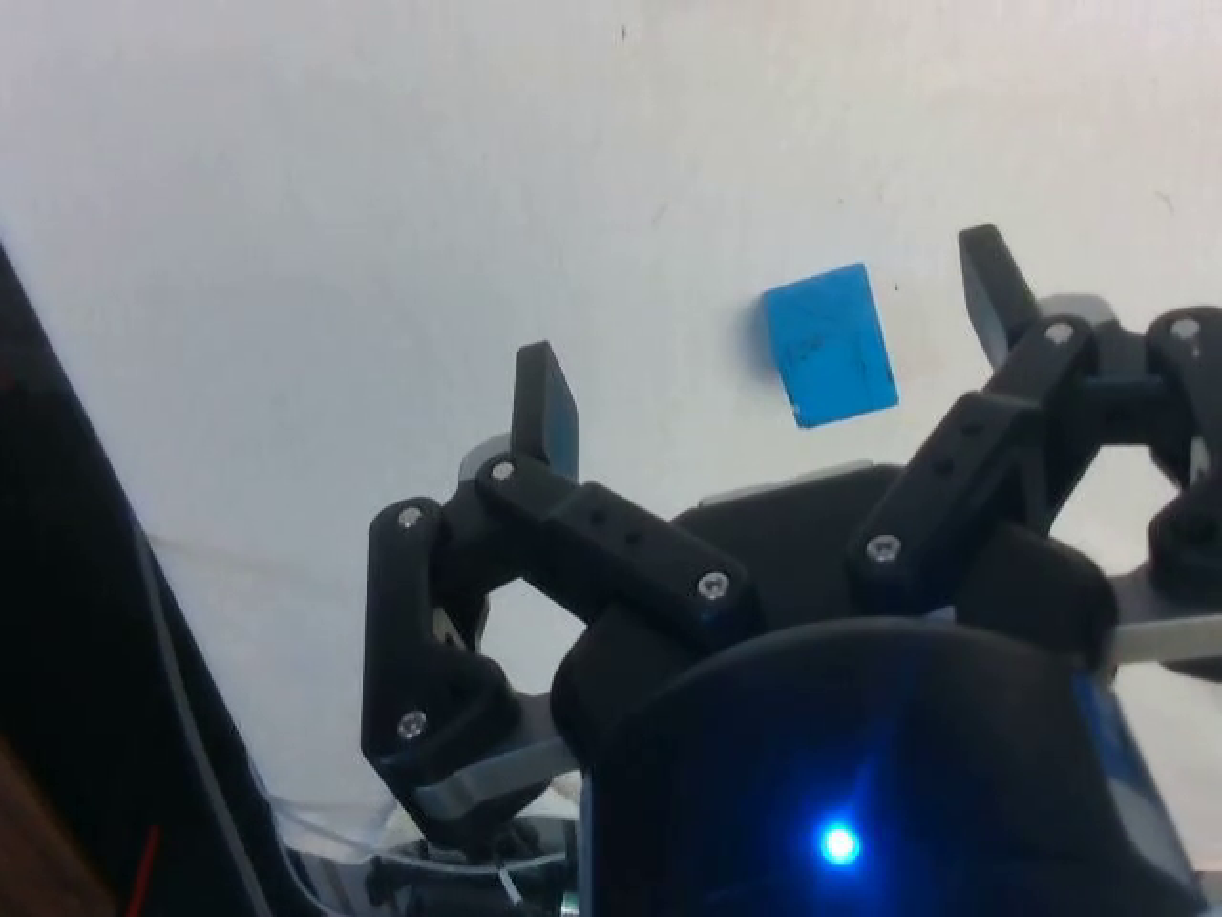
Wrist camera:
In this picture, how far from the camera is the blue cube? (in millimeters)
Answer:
Somewhere near 526 mm.
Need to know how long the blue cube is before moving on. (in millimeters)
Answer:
That's around 69 mm.
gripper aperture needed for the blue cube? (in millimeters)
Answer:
Best guess: 49 mm.
